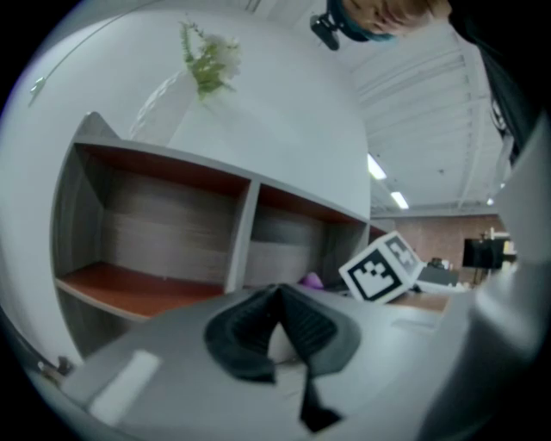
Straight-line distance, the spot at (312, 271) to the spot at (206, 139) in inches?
18.4 inches
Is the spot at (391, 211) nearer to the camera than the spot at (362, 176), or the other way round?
the spot at (362, 176)
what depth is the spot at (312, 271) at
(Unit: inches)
15.2 inches
